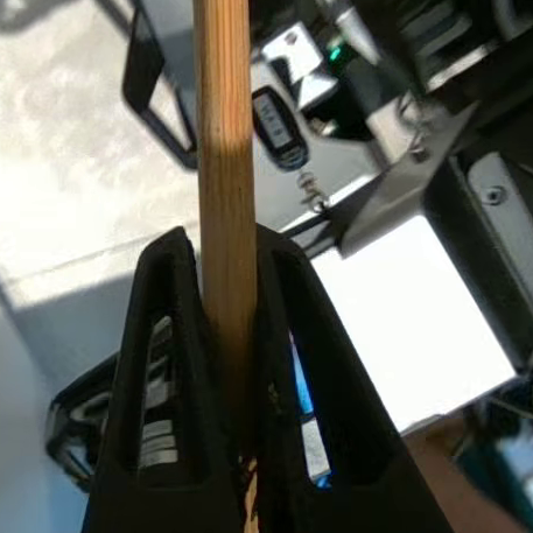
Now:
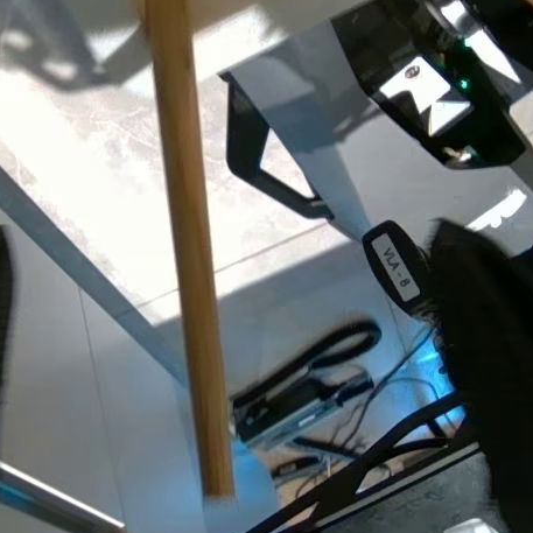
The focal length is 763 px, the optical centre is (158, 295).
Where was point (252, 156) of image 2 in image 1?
[144, 94]
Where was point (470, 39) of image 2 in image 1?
[340, 17]
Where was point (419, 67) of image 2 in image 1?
[296, 34]
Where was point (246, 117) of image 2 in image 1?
[146, 46]
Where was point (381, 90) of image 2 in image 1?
[264, 50]
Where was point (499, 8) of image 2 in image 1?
out of view
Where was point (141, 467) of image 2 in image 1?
out of view
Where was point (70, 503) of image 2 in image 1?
out of view
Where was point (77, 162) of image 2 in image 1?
out of view
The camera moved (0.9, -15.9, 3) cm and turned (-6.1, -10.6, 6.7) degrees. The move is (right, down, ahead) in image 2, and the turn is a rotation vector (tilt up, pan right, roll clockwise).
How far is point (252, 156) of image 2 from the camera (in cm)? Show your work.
Match in image 1: (144, 94)
Lens distortion: small
Without the rotation = (144, 94) rotated by (6.1, 10.6, -6.7) degrees = (259, -4)
Shift in y = -4 - 156 = -160 px
Pixels from centre = -4 - 295 = -299 px
Depth = (focal length * move down - pixels from centre * move ahead) / shift = (763 * (-15.9) - (-299) * 3) / (-160) = (-12131.7 - (-897)) / (-160) = -11234.7 / (-160) = 70.2 cm
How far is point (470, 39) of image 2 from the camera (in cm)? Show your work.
Match in image 1: (340, 17)
Lens distortion: small
Without the rotation = (340, 17) rotated by (6.1, 10.6, -6.7) degrees = (467, -131)
Shift in y = -131 - 39 = -170 px
Pixels from centre = -131 - 295 = -426 px
Depth = (focal length * move down - pixels from centre * move ahead) / shift = (763 * (-15.9) - (-426) * 3) / (-170) = (-12131.7 - (-1278)) / (-170) = -10853.7 / (-170) = 63.8 cm
